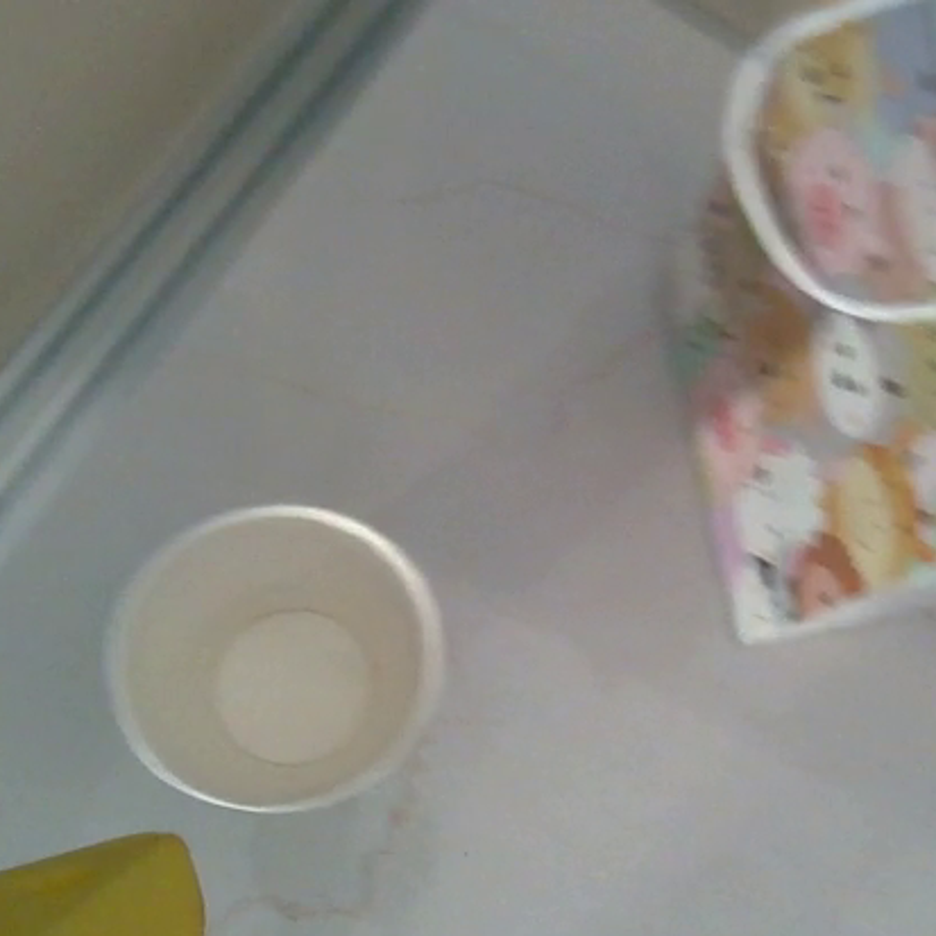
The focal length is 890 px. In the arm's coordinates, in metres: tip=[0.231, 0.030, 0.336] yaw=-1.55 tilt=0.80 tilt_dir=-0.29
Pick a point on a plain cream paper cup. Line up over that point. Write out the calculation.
Plain cream paper cup: at (275, 658)
Where the gripper would land: (384, 834)
Gap right in the picture ≈ -0.050 m
Gap up in the picture ≈ 0.067 m
Picture right, in the arm's axes = (cos(yaw), sin(yaw)) = (cos(-1.55), sin(-1.55)) = (0.021, -1.000)
Picture up, in the arm's axes = (-sin(yaw), cos(yaw)) = (1.000, 0.021)
Move = gap right × picture right + gap up × picture up = -0.050 × (0.021, -1.000) + 0.067 × (1.000, 0.021) = (0.066, 0.051) m
Goal = tip + move = (0.231, 0.030) + (0.066, 0.051) = (0.297, 0.081) m
Length of the move = √(0.066² + 0.051²) = 0.083 m
Lined up already (within 0.02 m)? 0.083 ≥ 0.02, so no
